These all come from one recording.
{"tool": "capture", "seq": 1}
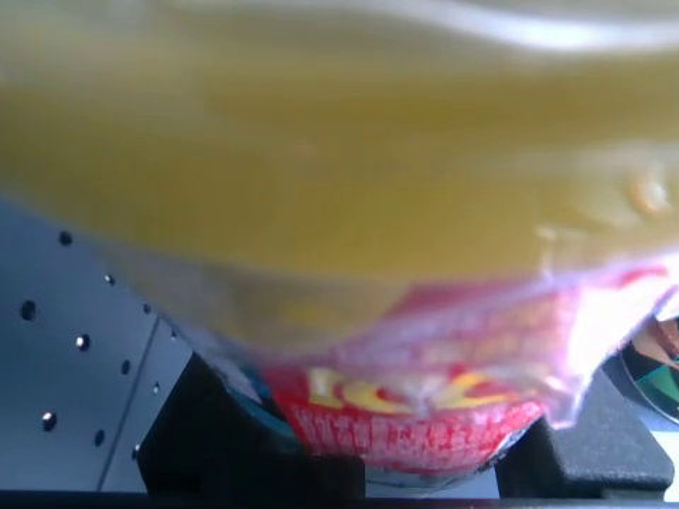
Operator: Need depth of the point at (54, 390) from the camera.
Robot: 13.0 cm.
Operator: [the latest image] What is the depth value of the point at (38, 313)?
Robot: 12.4 cm.
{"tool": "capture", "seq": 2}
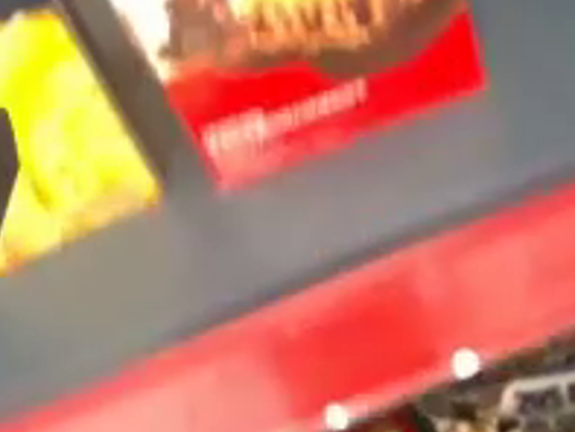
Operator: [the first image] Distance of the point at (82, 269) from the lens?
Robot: 13.9 cm.
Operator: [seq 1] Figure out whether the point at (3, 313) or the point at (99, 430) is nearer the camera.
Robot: The point at (3, 313).
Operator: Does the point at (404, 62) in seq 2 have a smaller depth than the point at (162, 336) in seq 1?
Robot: Nope.
